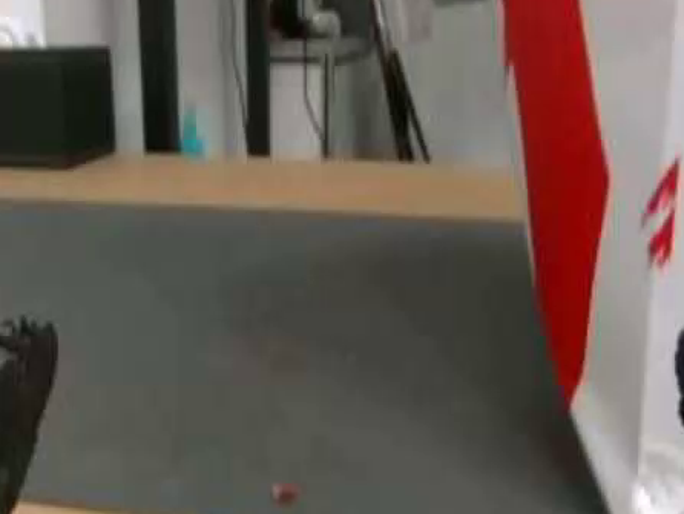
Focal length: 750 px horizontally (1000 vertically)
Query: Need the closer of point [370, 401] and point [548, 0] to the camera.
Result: point [548, 0]
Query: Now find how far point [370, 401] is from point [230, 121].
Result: 131 cm
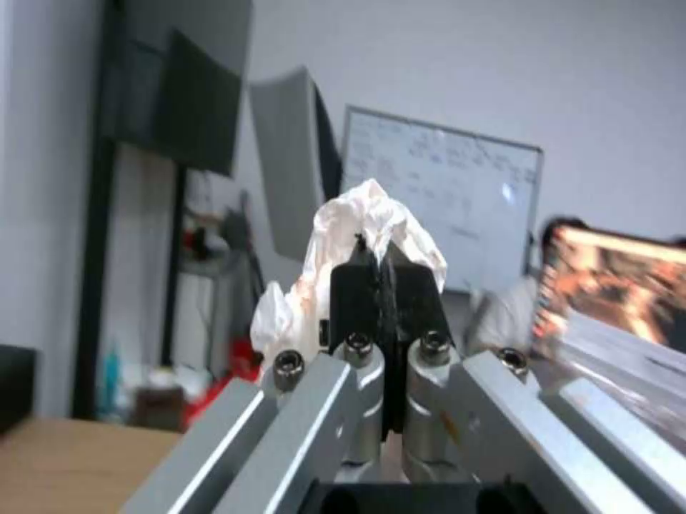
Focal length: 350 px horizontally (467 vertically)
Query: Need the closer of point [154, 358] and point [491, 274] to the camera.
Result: point [154, 358]
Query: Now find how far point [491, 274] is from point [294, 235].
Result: 189 cm
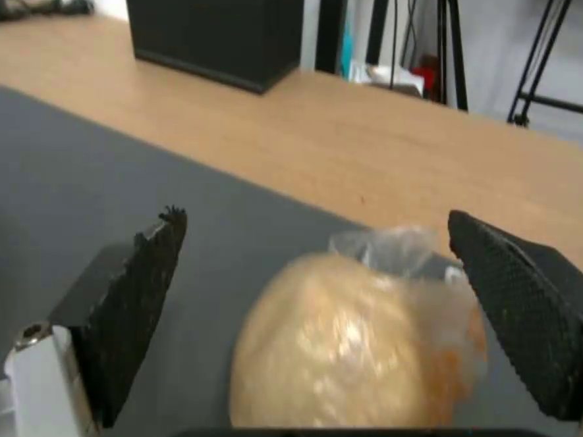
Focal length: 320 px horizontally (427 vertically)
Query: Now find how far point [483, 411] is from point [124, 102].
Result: 35 cm
